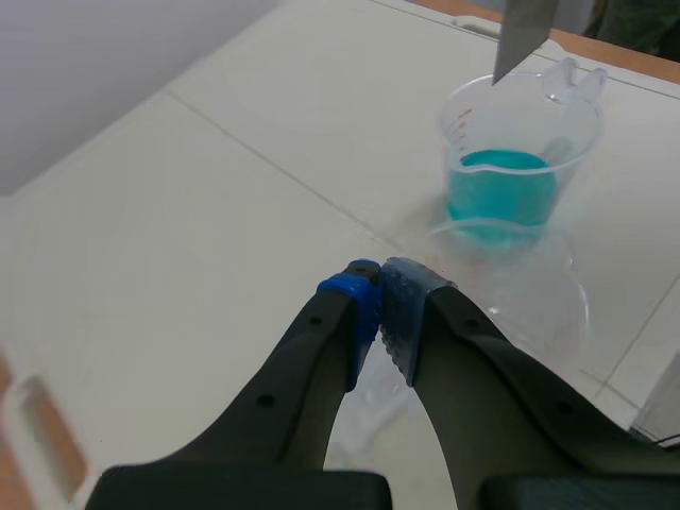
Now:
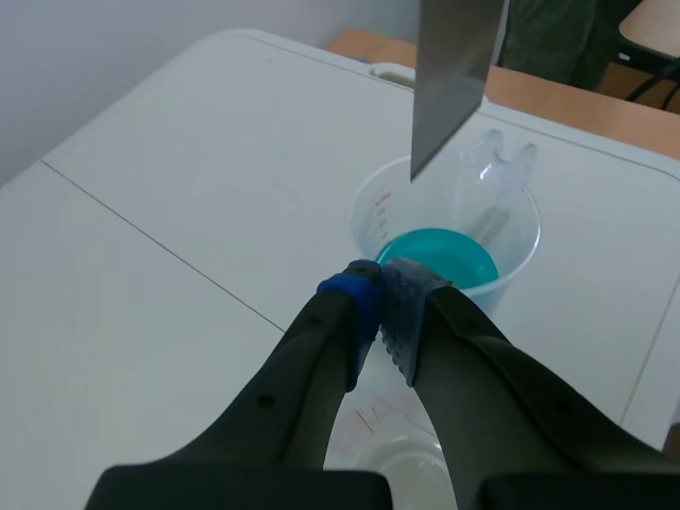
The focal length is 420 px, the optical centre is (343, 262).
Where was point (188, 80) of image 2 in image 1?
[286, 26]
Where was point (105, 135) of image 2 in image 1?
[214, 71]
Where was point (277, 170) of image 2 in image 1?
[365, 103]
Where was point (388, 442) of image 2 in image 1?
hidden
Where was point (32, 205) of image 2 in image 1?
[154, 125]
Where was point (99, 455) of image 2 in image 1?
[213, 310]
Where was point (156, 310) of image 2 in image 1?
[258, 209]
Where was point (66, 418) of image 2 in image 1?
[186, 282]
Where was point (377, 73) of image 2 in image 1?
[459, 24]
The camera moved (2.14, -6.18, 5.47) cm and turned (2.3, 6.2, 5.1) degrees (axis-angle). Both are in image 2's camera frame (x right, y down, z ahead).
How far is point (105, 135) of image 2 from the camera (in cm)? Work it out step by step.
In image 1: (214, 71)
Lens distortion: small
Without the rotation = (214, 71) rotated by (-2.3, -6.2, -5.1) degrees = (149, 98)
Shift in x = 149 - 105 = 44 px
Pixels from centre = 149 - 343 = -194 px
Depth = (focal length * move right - pixels from centre * move ahead) / shift = (420 * 2.14 - (-194) * 5.47) / 44 = (898.8 - (-1061.18)) / 44 = 1959.98 / 44 = 44.5 cm
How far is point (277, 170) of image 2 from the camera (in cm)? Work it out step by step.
In image 1: (365, 103)
Lens distortion: small
Without the rotation = (365, 103) rotated by (-2.3, -6.2, -5.1) degrees = (306, 122)
Shift in y = 122 - 170 = -48 px
Pixels from centre = 122 - 262 = -140 px
Depth = (focal length * move down - pixels from centre * move ahead) / shift = (420 * (-6.18) - (-140) * 5.47) / (-48) = (-2595.6 - (-765.8)) / (-48) = -1829.8 / (-48) = 38.1 cm
